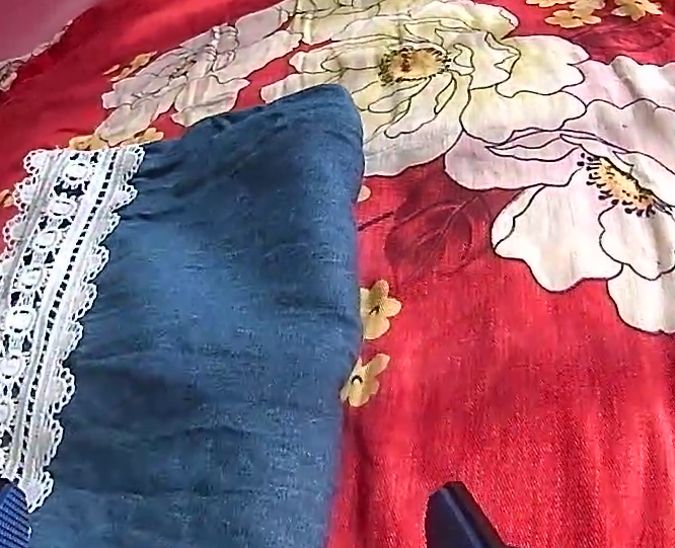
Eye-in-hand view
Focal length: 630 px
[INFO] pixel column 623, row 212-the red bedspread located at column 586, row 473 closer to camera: the red bedspread located at column 586, row 473
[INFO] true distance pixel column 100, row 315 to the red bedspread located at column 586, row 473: 16.9 centimetres
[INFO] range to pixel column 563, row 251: 19.6 centimetres
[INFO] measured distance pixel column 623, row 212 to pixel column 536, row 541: 11.7 centimetres
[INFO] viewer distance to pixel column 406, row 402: 17.8 centimetres
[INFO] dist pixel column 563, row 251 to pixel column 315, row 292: 8.3 centimetres
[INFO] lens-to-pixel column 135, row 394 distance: 18.7 centimetres
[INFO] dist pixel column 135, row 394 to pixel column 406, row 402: 8.5 centimetres
